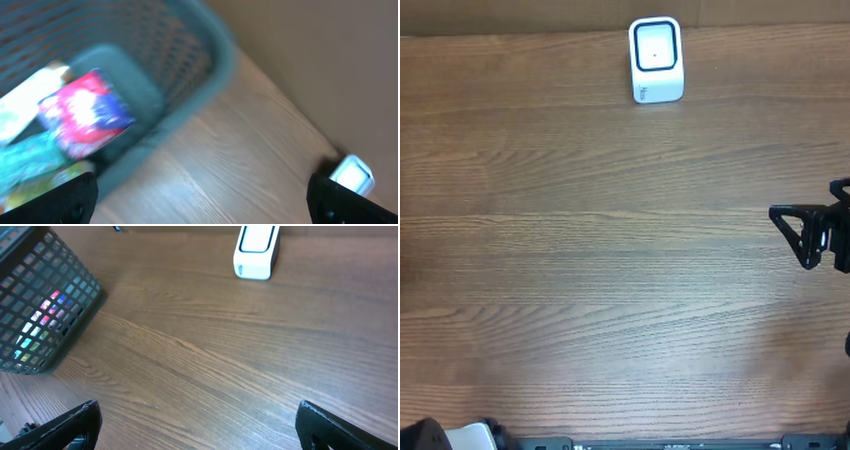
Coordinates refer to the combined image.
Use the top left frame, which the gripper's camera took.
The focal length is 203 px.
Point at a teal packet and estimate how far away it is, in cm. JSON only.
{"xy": [28, 158], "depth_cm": 34.4}
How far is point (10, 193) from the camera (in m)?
0.321
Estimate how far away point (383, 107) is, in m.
0.462
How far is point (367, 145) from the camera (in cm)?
55.0
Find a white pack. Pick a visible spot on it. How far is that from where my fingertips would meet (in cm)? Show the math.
Where the fingertips would meet: at (197, 184), depth ≈ 9.5 cm
White pack: at (25, 102), depth ≈ 36.8 cm
Forward = object depth - fingertip depth = 36.8 - 9.5 = 27.3 cm
Right of the fingertips ≈ -31.9 cm
Down from the fingertips ≈ -5.3 cm
Total distance = √(forward² + right² + down²) = √(27.3² + (-31.9)² + (-5.3)²) = 42.3 cm
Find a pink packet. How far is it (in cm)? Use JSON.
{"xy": [84, 115], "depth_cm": 35.8}
